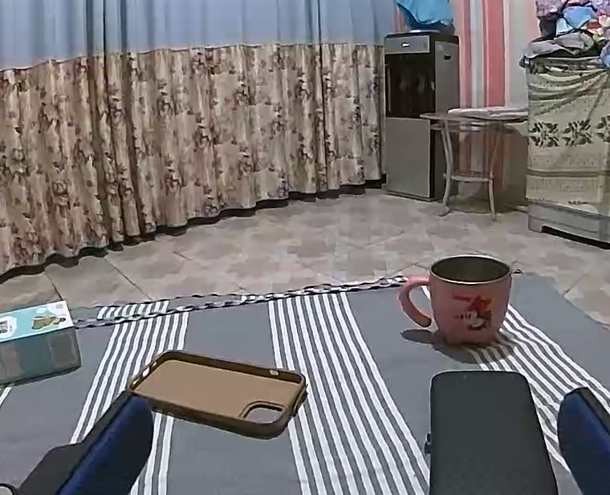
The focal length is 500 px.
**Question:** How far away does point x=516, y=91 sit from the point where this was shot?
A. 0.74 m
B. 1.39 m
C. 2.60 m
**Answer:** C. 2.60 m

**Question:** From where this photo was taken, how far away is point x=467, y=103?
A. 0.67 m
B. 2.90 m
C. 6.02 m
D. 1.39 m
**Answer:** B. 2.90 m

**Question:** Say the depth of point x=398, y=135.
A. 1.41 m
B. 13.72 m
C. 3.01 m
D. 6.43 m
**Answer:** C. 3.01 m

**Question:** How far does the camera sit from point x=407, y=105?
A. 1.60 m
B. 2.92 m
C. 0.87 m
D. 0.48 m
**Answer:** B. 2.92 m

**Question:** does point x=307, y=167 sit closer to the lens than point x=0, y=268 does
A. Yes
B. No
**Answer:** B. No

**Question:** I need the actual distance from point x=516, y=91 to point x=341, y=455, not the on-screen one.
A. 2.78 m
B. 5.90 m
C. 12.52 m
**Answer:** A. 2.78 m

